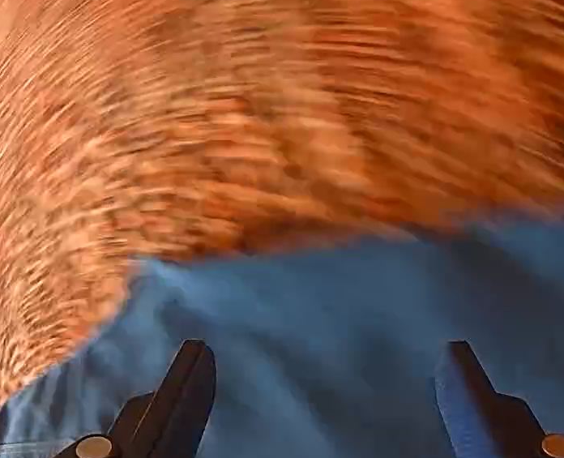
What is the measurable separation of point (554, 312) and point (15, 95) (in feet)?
1.969

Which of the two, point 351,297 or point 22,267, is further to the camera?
point 22,267

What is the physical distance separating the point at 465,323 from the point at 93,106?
35.5 cm

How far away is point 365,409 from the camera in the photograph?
0.201m

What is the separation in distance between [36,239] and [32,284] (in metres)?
0.041

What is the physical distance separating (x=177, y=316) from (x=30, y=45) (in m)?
0.487

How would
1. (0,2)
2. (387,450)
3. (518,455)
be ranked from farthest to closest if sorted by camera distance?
(0,2) → (387,450) → (518,455)

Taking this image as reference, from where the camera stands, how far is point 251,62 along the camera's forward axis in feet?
1.001

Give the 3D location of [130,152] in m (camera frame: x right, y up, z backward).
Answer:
(-0.113, 0.056, -0.354)

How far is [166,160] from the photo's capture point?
0.328 meters

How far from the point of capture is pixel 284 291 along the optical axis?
0.785 ft

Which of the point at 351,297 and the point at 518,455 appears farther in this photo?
the point at 351,297

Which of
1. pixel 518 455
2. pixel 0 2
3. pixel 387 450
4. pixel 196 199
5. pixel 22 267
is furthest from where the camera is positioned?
pixel 0 2

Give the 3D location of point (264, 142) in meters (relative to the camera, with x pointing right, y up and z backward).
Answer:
(-0.010, 0.050, -0.282)

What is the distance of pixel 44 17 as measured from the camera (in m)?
0.561

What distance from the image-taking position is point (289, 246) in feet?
0.836

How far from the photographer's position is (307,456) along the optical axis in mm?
208

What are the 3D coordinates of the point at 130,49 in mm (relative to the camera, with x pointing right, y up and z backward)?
(-134, 155, -397)

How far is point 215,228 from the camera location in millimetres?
286

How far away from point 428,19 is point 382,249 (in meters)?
0.127

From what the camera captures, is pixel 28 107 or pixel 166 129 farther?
pixel 28 107

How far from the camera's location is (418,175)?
0.223 metres

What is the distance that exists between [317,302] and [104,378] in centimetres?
14.7
